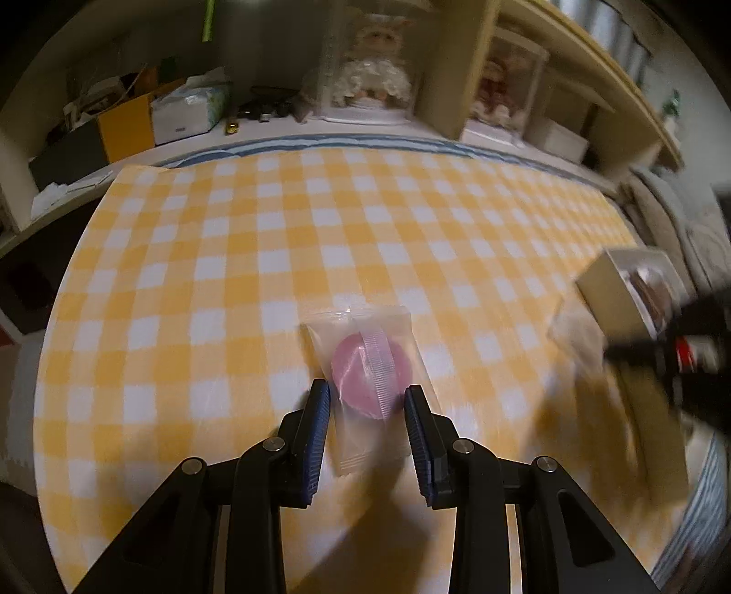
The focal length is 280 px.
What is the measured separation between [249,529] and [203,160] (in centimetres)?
29.9

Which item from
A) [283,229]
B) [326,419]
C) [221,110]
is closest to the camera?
[326,419]

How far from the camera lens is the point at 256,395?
12.8 centimetres

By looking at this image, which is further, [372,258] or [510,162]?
[510,162]

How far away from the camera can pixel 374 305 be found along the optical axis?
0.551ft

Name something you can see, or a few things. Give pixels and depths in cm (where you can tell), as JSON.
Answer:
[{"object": "yellow checked cloth", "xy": [274, 255], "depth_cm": 17.5}, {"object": "clear wrapper", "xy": [366, 361]}, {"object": "box", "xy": [612, 292], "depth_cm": 19.0}]

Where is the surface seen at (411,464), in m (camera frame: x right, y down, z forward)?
(0.021, 0.069, 0.125)

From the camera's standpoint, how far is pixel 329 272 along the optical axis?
17.6 centimetres

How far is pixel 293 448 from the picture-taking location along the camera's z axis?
3.11 inches

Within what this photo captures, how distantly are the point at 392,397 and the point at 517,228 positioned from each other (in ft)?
0.709

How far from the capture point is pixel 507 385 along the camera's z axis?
0.518 ft

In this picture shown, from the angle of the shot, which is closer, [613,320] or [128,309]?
[128,309]

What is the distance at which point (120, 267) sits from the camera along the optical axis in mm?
142

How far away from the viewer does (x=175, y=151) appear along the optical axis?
0.833ft

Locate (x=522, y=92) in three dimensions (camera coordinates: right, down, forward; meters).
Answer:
(0.261, -0.377, 0.327)

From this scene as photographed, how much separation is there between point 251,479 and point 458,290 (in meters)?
0.167

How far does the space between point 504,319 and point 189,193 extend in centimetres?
26.0

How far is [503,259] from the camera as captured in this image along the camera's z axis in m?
0.216
